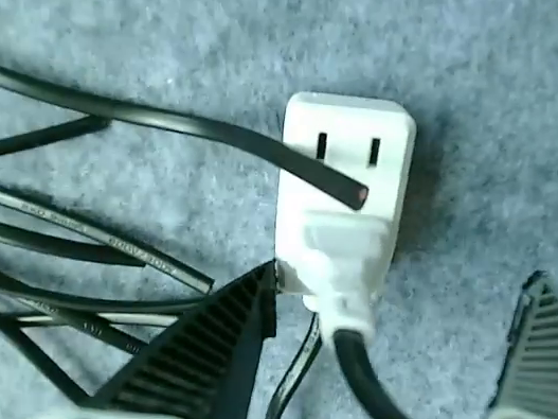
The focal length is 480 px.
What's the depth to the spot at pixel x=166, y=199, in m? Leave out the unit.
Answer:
0.137
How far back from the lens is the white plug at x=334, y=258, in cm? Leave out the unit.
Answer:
10.8
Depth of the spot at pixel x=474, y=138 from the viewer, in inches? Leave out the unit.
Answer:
4.7
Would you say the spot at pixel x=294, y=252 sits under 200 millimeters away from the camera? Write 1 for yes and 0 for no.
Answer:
1
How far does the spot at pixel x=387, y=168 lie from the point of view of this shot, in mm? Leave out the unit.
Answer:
107
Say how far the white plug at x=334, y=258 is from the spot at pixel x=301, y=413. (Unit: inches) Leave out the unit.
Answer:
3.1
